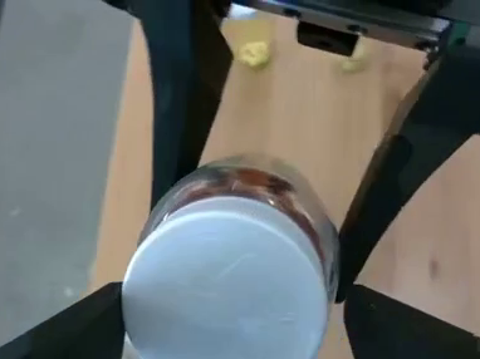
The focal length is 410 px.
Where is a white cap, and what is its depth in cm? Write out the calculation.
Pixel: (223, 313)
Opposite edges: (123, 300), (328, 300)
Apparent size = 328 − 123 = 205 px
Physical size ≈ 4.7 cm
Depth = focal length × physical size ÷ apparent size = 410 × 4.7 ÷ 205 = 9.4 cm
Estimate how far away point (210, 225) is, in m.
0.089
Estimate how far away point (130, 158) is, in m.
0.312
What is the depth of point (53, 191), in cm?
144.0
